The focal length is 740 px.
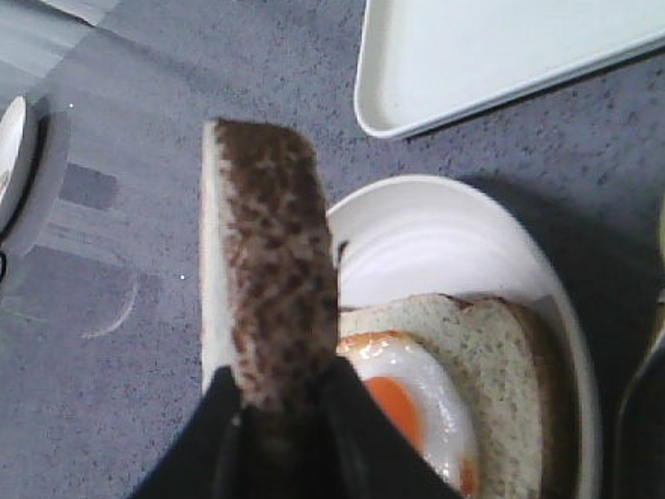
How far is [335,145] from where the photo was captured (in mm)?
399

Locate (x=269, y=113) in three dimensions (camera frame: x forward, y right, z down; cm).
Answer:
(46.7, -4.0, -8.6)

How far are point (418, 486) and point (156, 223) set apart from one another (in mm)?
506

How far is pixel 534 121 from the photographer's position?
29.4 cm

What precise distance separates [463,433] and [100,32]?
30.31 inches

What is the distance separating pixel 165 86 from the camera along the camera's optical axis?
0.638 meters

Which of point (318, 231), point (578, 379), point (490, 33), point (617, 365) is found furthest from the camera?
point (490, 33)

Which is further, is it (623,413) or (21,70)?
(21,70)

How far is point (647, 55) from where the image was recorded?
0.865ft

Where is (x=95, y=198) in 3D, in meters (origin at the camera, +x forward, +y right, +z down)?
(0.703, -0.229, -0.049)

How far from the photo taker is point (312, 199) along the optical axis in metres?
0.105

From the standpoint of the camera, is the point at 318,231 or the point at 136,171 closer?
the point at 318,231

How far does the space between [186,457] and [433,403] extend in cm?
18.2

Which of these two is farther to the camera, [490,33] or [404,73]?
[404,73]

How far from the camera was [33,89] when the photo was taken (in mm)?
1074

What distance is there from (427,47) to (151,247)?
28.7 centimetres

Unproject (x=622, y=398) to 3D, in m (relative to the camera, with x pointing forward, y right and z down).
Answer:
(0.233, 0.086, 0.044)

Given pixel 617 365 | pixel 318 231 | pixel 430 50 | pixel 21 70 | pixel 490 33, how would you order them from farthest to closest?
1. pixel 21 70
2. pixel 430 50
3. pixel 490 33
4. pixel 617 365
5. pixel 318 231

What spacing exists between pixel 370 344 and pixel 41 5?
76.9cm

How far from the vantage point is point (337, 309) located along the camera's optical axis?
103mm

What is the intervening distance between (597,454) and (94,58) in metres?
0.792

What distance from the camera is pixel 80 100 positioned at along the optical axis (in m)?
0.847

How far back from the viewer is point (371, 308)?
0.998 ft
